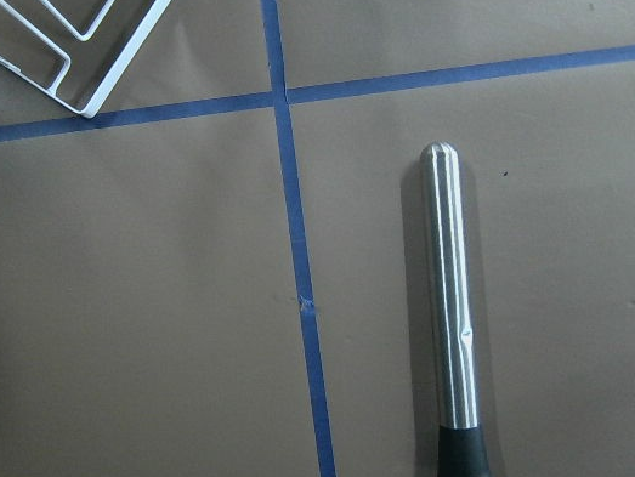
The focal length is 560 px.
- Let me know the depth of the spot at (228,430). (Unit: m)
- about 0.358 metres
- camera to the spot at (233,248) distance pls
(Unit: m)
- about 0.360 metres
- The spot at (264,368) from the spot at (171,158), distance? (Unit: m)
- about 0.147 metres
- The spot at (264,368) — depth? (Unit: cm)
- about 35.9 centimetres
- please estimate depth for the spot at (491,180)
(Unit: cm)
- about 36.1 centimetres
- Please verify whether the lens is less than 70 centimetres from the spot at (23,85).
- yes
